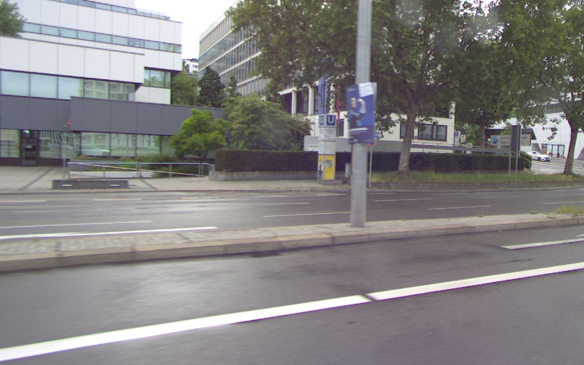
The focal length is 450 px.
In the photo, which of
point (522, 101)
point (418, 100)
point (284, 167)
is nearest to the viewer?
point (418, 100)

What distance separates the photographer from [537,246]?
7.75m

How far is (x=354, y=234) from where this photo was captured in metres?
8.36

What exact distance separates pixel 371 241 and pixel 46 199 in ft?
38.9

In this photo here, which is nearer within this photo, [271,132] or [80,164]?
[80,164]

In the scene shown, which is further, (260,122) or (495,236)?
(260,122)

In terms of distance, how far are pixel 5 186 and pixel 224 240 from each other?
53.2 ft

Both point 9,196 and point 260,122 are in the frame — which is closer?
point 9,196

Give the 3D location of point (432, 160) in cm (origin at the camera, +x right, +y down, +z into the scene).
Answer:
(1084, -163, 3354)

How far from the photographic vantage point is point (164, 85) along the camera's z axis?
6077 centimetres

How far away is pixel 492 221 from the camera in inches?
390

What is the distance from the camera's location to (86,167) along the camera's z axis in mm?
32603

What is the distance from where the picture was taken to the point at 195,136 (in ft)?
108

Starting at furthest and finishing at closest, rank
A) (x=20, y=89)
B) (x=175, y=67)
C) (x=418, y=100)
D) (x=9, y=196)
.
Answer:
1. (x=175, y=67)
2. (x=20, y=89)
3. (x=418, y=100)
4. (x=9, y=196)

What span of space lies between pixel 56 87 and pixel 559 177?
38972 millimetres

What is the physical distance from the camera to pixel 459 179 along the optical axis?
83.1ft

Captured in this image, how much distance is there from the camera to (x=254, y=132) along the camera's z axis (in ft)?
114

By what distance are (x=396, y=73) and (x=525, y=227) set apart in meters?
14.8

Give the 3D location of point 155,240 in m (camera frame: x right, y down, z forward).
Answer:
(-2.03, 0.84, 7.10)

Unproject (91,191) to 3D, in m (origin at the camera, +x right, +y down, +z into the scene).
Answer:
(-8.10, 0.31, 19.34)

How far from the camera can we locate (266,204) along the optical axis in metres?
14.9

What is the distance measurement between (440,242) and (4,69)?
38.1 m

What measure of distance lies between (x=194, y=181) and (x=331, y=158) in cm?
766
